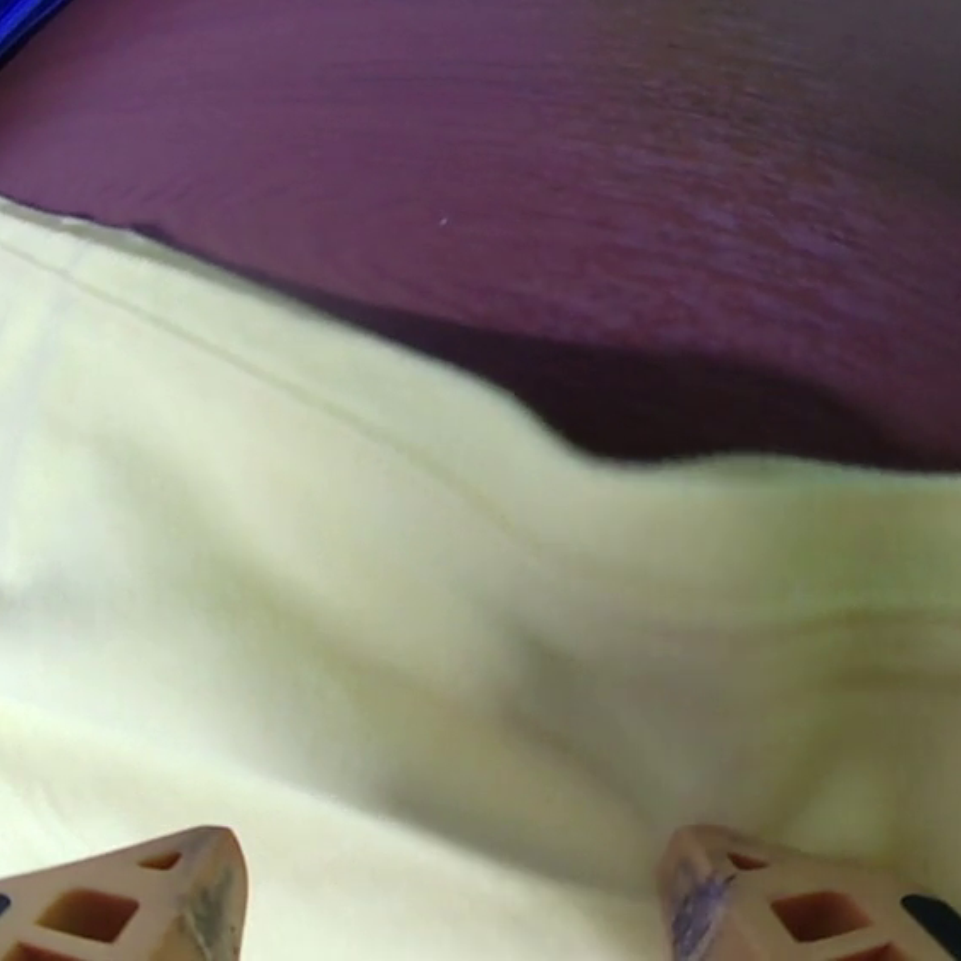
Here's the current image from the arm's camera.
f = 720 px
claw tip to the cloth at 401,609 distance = 45mm.
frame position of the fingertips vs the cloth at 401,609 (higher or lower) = Lower.
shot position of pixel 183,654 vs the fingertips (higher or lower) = Higher.
